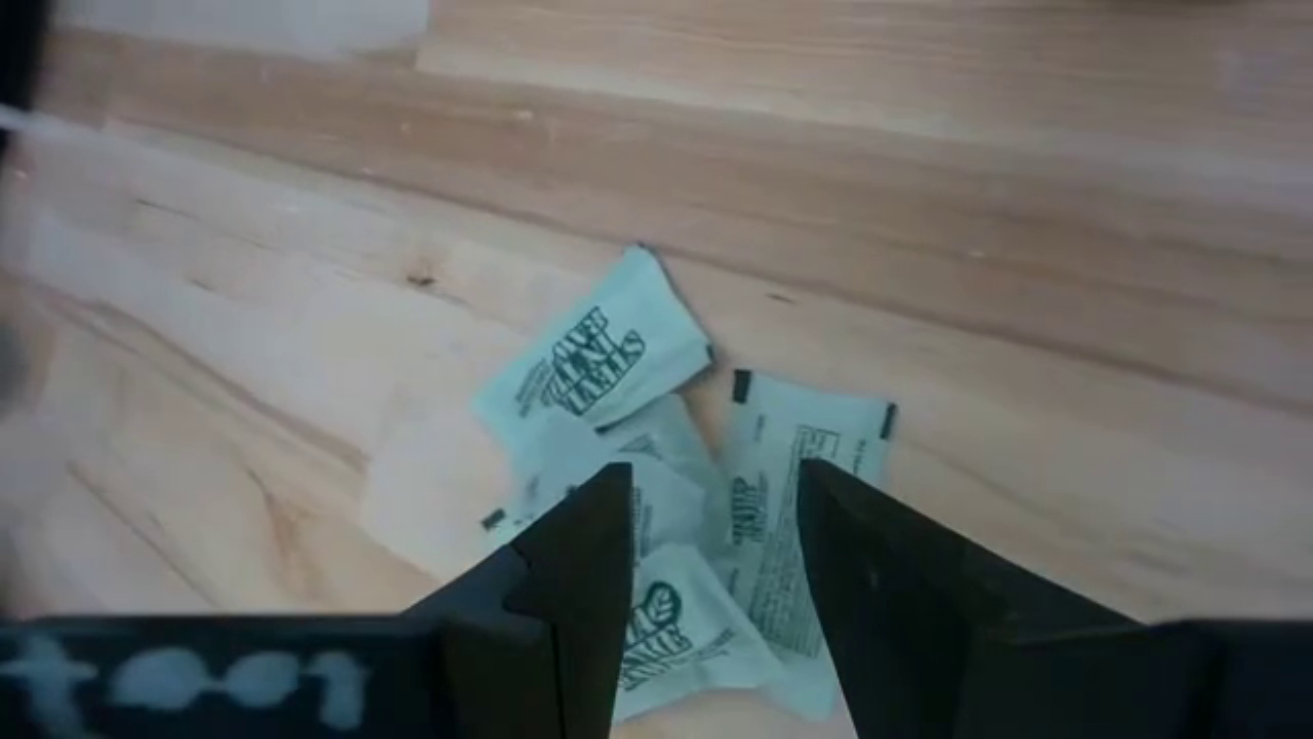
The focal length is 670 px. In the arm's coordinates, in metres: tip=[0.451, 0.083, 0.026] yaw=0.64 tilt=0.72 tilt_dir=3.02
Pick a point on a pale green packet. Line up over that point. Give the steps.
Pale green packet: at (626, 347)
Where the gripper would land: (783, 487)
Gap right in the image ≈ -0.035 m
Gap up in the image ≈ 0.030 m
Image right, in the arm's axes = (cos(yaw), sin(yaw)) = (cos(0.64), sin(0.64)) = (0.802, 0.597)
Image up, in the arm's axes = (-sin(yaw), cos(yaw)) = (-0.597, 0.802)
Move = gap right · image right + gap up · image up = -0.035 · (0.802, 0.597) + 0.030 · (-0.597, 0.802) = (-0.046, 0.003) m
Target = tip + move = (0.451, 0.083) + (-0.046, 0.003) = (0.405, 0.086) m
Length of the move = √((-0.046)² + 0.003²) = 0.046 m
Lined up already (within 0.02 m)? 0.046 ≥ 0.02, so no
